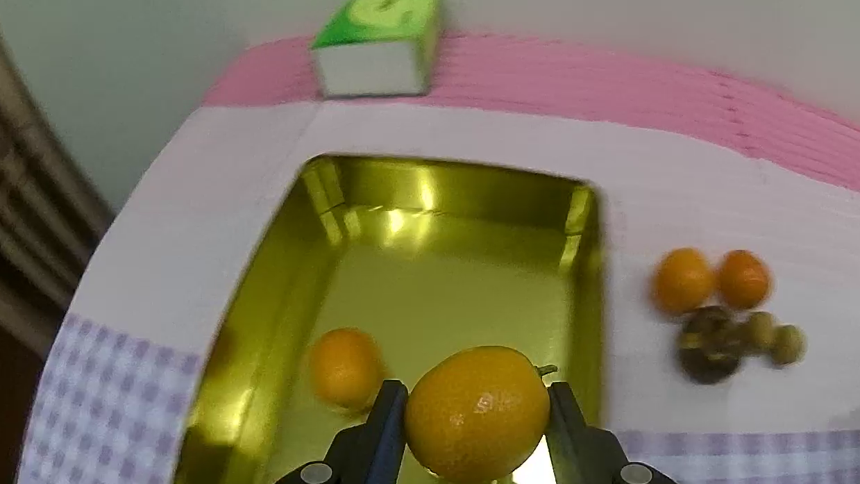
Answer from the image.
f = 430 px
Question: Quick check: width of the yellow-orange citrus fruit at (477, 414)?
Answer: ~1.4 inches

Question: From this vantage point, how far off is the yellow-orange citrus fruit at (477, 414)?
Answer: ~3.8 inches

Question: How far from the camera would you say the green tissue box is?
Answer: ~12.0 inches

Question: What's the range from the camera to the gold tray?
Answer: ~10.0 inches

